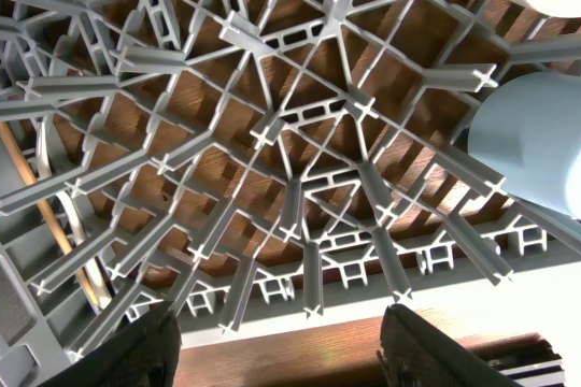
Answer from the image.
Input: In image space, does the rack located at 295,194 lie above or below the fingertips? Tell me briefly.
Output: The rack located at 295,194 appears above the fingertips in the photo.
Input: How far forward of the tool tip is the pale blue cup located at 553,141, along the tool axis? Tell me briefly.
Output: About 0.084 metres.
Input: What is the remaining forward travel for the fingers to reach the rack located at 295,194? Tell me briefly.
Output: Approximately 0.137 metres.
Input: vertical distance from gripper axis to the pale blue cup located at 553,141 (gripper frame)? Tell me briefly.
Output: Move 0.027 metres up.
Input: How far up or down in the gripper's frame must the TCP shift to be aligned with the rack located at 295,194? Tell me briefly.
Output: Go 0.025 metres down.
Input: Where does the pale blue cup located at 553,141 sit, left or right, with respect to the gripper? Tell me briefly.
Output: Right, as far as I can tell.
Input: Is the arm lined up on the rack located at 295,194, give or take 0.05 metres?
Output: yes
